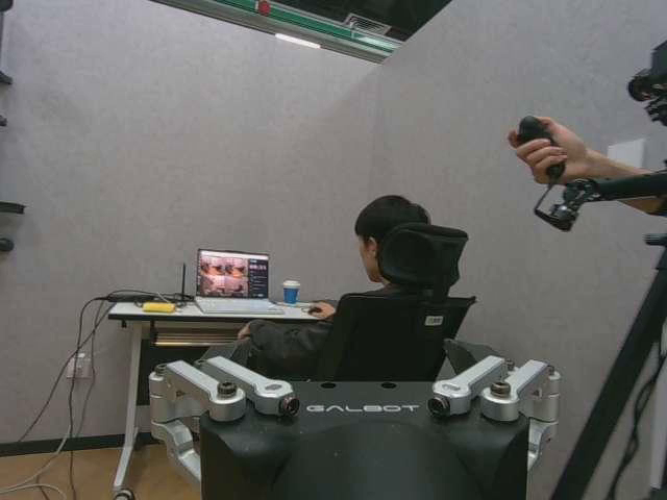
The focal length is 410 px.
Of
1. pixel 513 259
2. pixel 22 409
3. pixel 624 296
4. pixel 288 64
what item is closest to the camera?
pixel 624 296

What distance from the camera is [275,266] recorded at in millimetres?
2230

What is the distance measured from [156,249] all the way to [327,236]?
90.7cm

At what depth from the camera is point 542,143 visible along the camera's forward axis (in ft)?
2.14

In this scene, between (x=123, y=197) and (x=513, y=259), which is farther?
(x=123, y=197)

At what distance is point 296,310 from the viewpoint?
1924 millimetres

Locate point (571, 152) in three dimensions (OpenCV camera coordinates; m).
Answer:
(0.390, -0.161, 0.650)

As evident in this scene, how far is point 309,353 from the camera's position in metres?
1.10

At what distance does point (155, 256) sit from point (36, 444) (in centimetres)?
99.0

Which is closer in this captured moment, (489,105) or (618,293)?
(618,293)

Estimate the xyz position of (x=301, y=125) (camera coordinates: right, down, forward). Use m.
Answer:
(-0.149, -0.708, 2.261)

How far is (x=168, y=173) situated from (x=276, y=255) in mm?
691

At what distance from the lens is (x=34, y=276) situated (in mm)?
1836

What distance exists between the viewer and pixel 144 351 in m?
1.77

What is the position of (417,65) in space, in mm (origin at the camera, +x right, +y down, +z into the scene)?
(440, -933, 2013)

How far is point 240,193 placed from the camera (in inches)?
84.73

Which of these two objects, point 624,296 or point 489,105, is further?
point 489,105

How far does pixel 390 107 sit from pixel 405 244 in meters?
1.49

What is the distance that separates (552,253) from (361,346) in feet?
2.25

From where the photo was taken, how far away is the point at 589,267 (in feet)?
3.67

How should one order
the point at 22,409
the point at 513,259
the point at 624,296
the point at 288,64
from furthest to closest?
the point at 288,64 > the point at 22,409 > the point at 513,259 > the point at 624,296

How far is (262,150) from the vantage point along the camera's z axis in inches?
86.11

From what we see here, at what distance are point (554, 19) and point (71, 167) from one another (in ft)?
6.64
